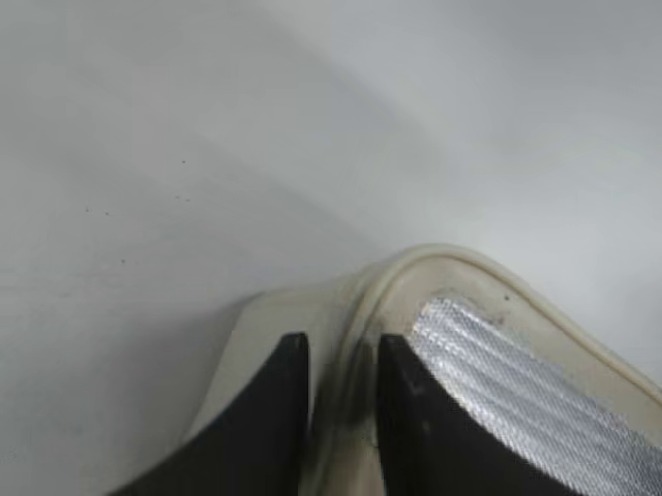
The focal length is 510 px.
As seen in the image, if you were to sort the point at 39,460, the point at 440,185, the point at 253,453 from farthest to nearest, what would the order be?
the point at 440,185
the point at 39,460
the point at 253,453

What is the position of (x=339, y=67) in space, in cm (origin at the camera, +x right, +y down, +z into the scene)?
(0.5, -10.2, 31.9)

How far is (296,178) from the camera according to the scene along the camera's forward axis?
0.299 m

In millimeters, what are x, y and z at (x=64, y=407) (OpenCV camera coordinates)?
(-127, 85, 246)

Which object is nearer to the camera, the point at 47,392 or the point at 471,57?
the point at 47,392

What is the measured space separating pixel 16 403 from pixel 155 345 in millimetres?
66

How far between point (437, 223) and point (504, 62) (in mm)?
130

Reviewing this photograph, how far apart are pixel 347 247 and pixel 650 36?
0.306 m

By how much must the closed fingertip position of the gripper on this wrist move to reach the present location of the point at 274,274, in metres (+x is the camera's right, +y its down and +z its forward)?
(-0.034, -0.011, 0.165)

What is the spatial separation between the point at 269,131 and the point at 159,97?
6.3 cm

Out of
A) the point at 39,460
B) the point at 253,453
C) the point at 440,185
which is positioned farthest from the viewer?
the point at 440,185

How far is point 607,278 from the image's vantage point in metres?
0.347

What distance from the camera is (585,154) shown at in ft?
1.186

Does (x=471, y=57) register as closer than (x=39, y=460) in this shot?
No

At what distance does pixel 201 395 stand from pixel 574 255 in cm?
25.3

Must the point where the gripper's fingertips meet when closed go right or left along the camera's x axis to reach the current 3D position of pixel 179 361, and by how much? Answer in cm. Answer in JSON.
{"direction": "left", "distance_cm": 8.1}

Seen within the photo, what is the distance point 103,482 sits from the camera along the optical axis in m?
0.244

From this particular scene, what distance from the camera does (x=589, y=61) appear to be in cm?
37.8

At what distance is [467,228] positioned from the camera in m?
0.324

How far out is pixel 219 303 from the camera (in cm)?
27.4

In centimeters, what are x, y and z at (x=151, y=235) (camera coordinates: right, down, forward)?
(-9.5, 0.2, 27.1)

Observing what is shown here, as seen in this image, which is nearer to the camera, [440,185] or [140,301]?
[140,301]

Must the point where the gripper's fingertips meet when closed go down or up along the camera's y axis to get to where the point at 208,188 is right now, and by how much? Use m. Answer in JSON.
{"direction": "up", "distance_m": 0.059}

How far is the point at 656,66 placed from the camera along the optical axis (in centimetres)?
39.6

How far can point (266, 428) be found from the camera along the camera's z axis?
0.260 feet

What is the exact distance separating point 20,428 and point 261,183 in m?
0.168

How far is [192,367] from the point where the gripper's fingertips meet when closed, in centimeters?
16.6
